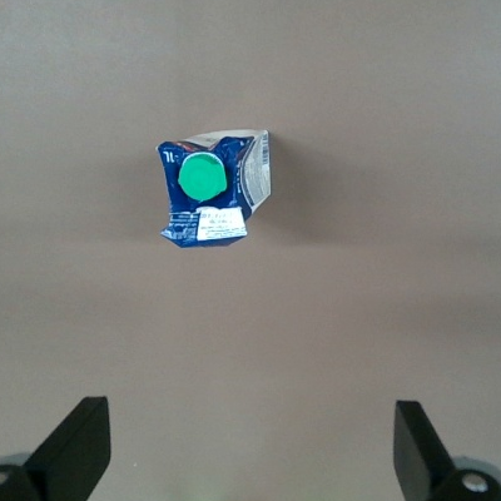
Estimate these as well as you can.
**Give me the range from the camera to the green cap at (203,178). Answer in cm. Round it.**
34 cm from the camera.

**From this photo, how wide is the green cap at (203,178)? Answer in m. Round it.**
About 0.03 m.

